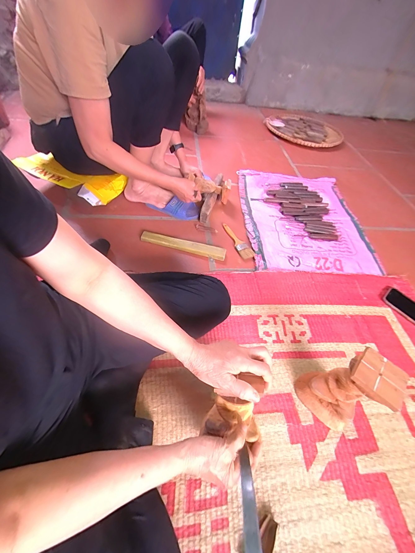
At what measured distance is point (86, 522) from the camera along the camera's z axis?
0.261 meters

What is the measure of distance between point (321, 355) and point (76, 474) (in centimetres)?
54.2

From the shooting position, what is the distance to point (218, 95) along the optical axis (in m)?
1.495

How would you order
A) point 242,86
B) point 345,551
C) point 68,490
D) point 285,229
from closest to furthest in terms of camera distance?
point 68,490 < point 345,551 < point 285,229 < point 242,86

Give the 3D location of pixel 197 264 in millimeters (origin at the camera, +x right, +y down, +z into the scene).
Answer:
(-31, -38, 714)

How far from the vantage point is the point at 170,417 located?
1.517 feet

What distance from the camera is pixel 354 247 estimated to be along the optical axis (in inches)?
32.25

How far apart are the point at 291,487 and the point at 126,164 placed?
84.7cm

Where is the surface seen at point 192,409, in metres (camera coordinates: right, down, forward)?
(-0.031, 0.284, 0.477)

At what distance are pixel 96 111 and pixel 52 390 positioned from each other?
0.622 meters

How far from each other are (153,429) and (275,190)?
3.196 ft

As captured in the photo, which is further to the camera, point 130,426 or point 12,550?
point 130,426

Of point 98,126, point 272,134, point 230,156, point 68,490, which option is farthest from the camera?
point 272,134

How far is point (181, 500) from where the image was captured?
39.1cm

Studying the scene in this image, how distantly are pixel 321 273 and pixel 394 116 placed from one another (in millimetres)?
1690

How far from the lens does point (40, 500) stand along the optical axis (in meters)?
0.243

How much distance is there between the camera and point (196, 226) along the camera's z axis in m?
0.818

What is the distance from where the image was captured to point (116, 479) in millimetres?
285

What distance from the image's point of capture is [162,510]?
334 millimetres

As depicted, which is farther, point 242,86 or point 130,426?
point 242,86

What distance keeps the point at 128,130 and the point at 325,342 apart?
0.774 m

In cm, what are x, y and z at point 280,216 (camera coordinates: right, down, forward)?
(29.4, -24.1, 89.5)

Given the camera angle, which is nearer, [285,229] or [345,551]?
[345,551]
